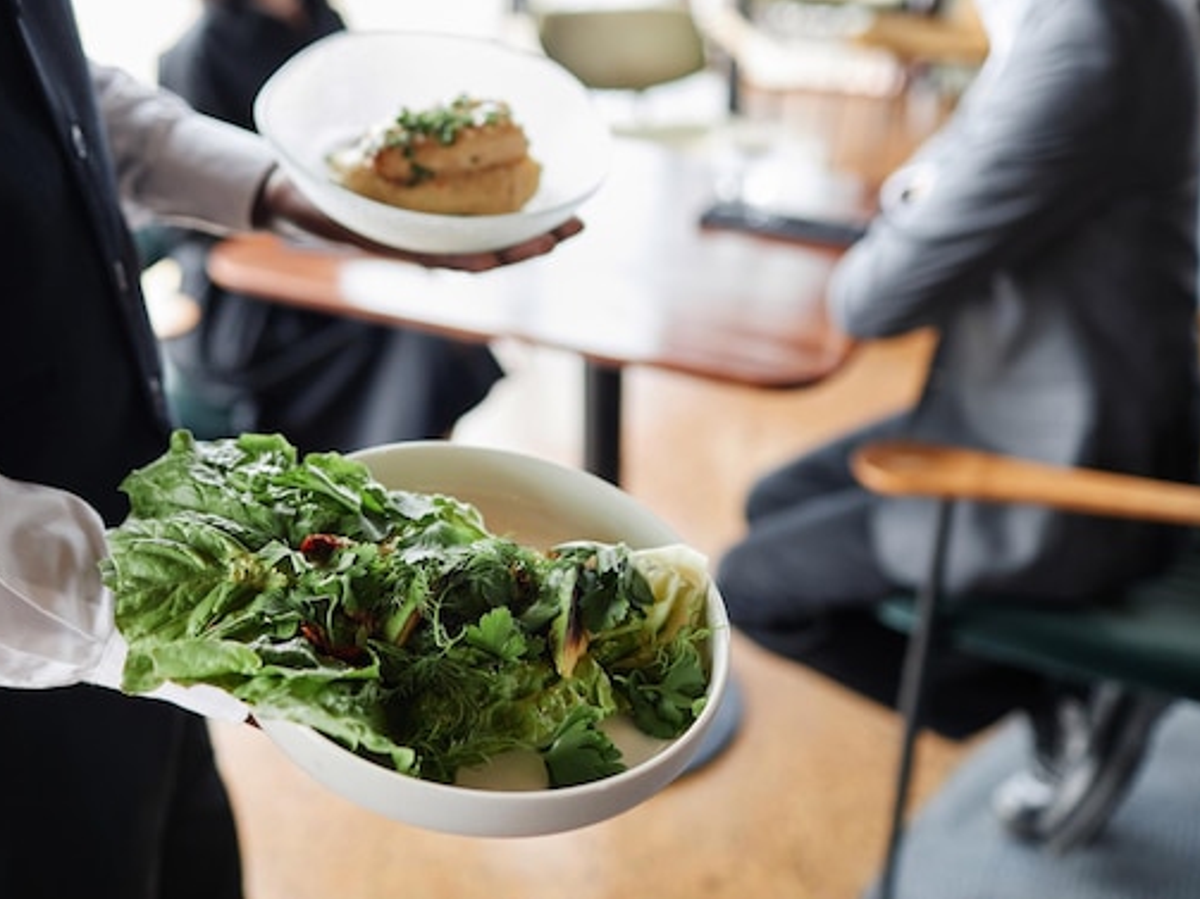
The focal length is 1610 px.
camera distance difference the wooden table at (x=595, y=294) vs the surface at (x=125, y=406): 0.61 meters
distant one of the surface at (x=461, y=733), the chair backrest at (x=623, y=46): the chair backrest at (x=623, y=46)
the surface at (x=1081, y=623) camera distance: 1.90 meters
